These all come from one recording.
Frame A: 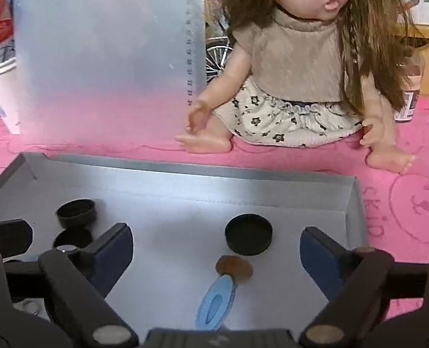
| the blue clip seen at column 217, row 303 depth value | 211 mm |
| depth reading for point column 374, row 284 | 75 mm |
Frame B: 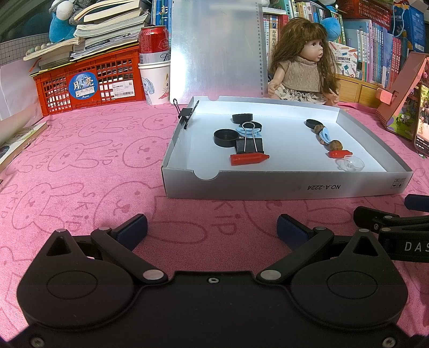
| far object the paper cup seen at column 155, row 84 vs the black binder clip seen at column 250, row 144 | The paper cup |
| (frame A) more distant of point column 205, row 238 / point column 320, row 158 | Point column 320, row 158 |
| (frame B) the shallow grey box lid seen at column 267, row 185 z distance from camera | 168 mm |
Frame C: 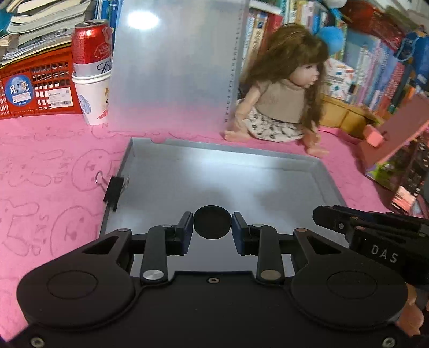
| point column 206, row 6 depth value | 265 mm |
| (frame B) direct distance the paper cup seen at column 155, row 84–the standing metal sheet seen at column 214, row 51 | 154 mm |
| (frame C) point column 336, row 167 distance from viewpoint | 370 mm |
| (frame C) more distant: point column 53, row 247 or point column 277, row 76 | Point column 277, row 76 |
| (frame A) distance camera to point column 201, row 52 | 343 mm |
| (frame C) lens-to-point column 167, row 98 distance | 318 mm |
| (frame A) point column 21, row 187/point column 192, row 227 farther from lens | Point column 21, row 187 |
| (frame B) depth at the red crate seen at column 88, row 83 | 430 mm |
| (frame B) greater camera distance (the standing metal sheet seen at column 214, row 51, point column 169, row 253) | The standing metal sheet seen at column 214, row 51 |
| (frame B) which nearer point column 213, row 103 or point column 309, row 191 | Point column 309, row 191 |
